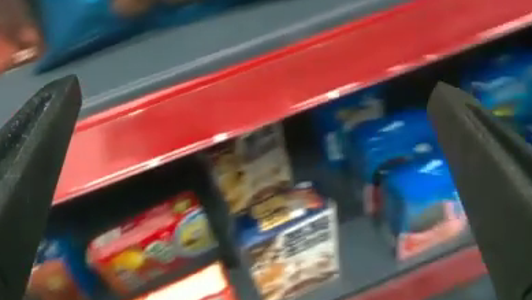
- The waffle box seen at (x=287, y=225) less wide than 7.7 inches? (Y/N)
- Y
